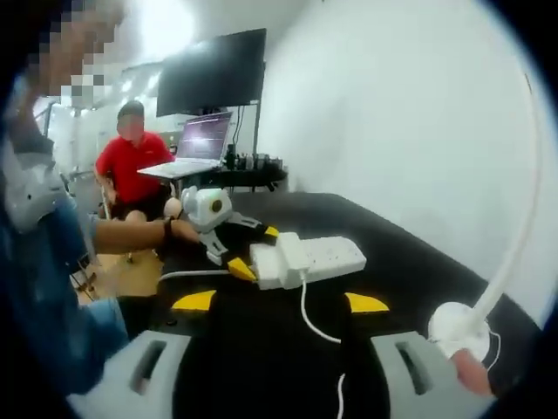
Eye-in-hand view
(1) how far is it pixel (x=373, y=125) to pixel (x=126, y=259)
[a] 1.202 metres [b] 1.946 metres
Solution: [b]
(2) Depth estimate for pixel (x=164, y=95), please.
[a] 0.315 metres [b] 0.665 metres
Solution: [b]
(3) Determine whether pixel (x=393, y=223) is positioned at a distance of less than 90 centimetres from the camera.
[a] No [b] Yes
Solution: [b]
